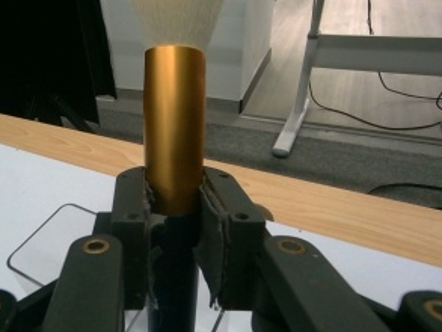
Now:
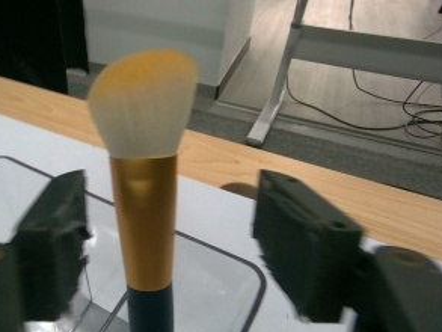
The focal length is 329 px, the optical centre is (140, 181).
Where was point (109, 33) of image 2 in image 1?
[133, 61]
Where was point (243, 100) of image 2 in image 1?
[267, 111]
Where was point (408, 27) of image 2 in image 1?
[439, 18]
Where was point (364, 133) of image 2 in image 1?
[396, 134]
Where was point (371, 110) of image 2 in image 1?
[403, 110]
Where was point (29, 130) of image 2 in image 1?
[74, 170]
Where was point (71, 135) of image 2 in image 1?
[108, 170]
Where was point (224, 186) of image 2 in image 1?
hidden
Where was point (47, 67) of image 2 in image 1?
[78, 99]
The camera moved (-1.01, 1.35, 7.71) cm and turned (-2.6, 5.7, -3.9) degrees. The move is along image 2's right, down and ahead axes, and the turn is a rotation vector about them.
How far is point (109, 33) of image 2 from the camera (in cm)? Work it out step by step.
Match in image 1: (133, 61)
Lens distortion: small
Corrected for the turn = (133, 61) rotated by (2.6, -5.7, 3.9) degrees = (109, 42)
Shift in y = 42 - 33 = 9 px, too small to triangulate
Estimated depth: about 178.1 cm
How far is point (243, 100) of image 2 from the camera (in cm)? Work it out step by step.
Match in image 1: (267, 111)
Lens distortion: small
Corrected for the turn = (267, 111) rotated by (2.6, -5.7, 3.9) degrees = (237, 105)
Shift in x = 237 - 243 = -6 px, too small to triangulate
Estimated depth: about 176.9 cm
